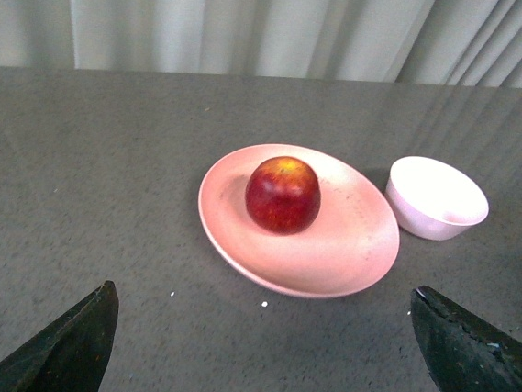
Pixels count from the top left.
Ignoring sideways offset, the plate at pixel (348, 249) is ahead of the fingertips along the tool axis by 25 cm.
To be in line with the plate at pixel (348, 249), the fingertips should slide 12 cm right.
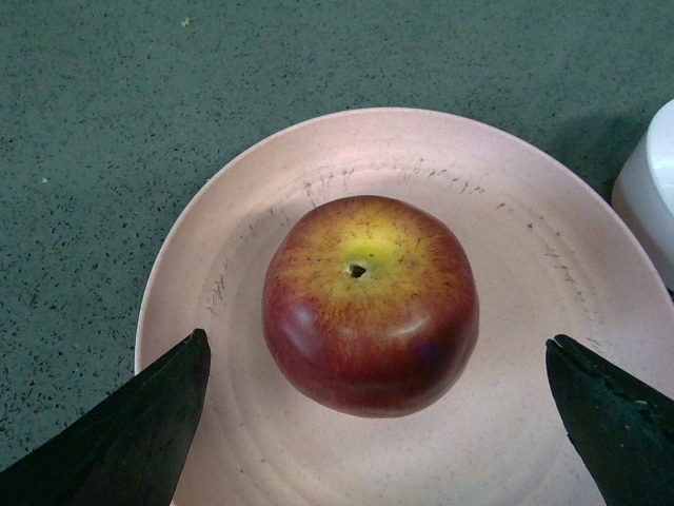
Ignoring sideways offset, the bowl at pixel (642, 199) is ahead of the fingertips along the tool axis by 11 cm.
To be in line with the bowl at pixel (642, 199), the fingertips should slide 14 cm right.
